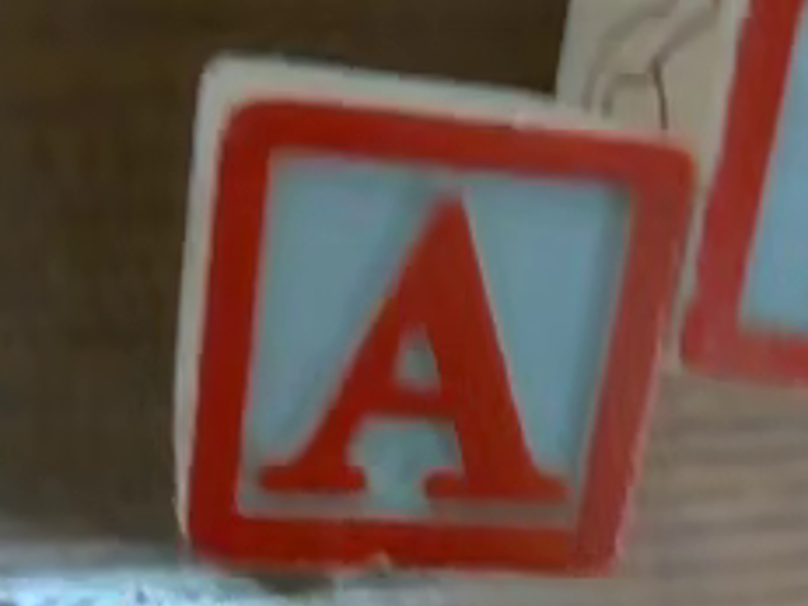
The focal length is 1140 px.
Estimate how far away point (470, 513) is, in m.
0.07
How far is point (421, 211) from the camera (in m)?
0.07
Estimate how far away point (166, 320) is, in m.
0.10
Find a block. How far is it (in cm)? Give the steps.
Location: (438, 225)
Opposite edges: (182, 304), (655, 355)
Apparent size = √((655 − 182)² + (355 − 304)²) = 476 px
True size ≈ 3.0 cm
Distance = focal length × true size ÷ apparent size = 1140 × 3.0 ÷ 476 = 7.2 cm
